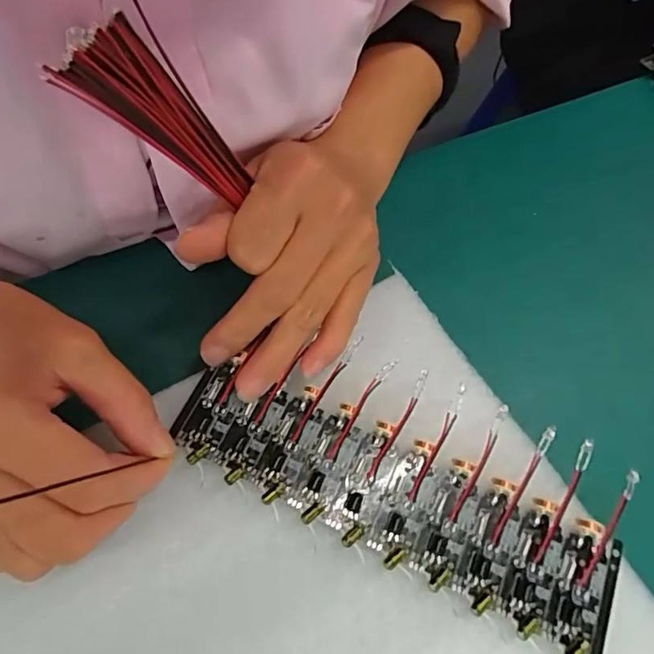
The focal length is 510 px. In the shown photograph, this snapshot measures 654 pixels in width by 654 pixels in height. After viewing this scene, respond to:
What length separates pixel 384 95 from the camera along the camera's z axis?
0.845 ft

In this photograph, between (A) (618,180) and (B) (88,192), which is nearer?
(B) (88,192)

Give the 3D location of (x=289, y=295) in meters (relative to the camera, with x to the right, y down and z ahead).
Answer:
(-0.014, -0.012, 0.189)

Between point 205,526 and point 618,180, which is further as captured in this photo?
point 618,180

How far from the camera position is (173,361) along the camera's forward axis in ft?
0.731

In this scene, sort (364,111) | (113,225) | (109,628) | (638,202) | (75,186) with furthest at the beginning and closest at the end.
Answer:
1. (638,202)
2. (364,111)
3. (113,225)
4. (75,186)
5. (109,628)

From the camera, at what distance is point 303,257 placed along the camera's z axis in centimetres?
18.8

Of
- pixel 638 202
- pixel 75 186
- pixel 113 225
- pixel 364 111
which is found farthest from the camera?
pixel 638 202

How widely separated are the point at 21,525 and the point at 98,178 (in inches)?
4.89

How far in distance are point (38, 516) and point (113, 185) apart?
122 millimetres

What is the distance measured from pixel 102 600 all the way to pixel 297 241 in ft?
0.454

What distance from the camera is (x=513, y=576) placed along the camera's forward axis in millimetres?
183

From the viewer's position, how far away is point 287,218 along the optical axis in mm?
182

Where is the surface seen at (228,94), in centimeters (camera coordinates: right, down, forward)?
(-3.8, -8.9, 19.2)

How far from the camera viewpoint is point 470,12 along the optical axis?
29.9 centimetres

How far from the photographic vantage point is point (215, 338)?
0.639ft

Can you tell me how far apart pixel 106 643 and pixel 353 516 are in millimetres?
90

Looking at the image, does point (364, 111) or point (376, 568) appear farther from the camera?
point (364, 111)

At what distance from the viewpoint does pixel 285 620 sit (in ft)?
0.565

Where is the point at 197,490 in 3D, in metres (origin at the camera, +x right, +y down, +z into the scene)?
(-0.048, 0.059, 0.185)

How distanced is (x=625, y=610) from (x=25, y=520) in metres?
0.197

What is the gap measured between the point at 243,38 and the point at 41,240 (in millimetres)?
114

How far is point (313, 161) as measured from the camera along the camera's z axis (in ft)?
0.597
